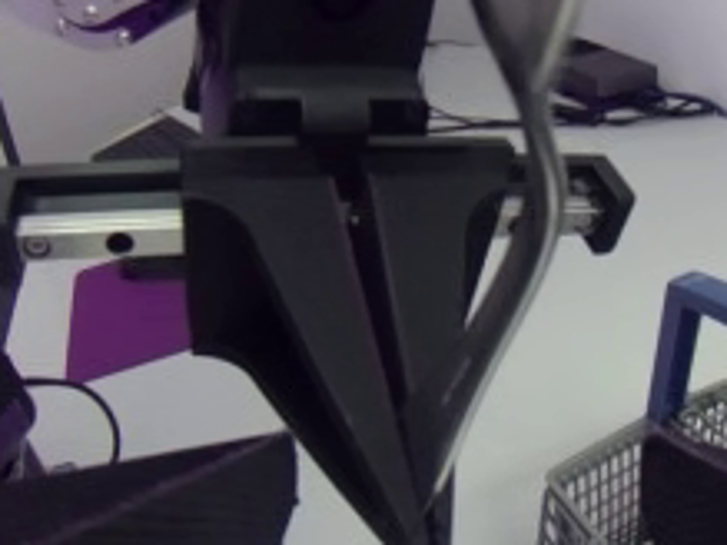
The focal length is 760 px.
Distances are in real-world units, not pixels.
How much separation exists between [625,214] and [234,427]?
471mm

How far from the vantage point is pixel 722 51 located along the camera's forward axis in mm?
963

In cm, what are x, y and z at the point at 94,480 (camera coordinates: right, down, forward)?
(-3.0, 2.2, 7.6)

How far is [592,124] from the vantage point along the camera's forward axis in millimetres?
1039

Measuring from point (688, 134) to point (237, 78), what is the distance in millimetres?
933

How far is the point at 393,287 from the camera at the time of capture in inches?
5.70

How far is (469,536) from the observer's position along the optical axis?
46.5 cm

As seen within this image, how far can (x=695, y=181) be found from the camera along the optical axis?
836 mm

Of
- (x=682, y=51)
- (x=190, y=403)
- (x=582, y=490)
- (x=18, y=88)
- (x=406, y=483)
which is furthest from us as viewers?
(x=18, y=88)

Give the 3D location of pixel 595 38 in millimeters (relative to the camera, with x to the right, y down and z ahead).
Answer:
(415, -429, 1283)

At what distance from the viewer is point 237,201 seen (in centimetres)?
15.1

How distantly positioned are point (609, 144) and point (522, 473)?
0.602m

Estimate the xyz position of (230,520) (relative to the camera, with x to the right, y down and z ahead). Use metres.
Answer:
(-0.017, 0.031, 0.091)

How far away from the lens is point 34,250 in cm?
16.3

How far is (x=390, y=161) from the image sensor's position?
16.9cm

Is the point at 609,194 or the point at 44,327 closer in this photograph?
the point at 609,194

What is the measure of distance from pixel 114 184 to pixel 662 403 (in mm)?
285

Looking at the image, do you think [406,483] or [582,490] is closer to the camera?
[406,483]

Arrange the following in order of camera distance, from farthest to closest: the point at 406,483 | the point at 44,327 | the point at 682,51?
the point at 682,51 > the point at 44,327 > the point at 406,483

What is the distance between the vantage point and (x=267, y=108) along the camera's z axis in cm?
16.5

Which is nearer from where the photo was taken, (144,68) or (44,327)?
(44,327)

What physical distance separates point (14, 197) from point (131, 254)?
0.031 m

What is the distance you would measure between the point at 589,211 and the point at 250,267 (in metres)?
0.094
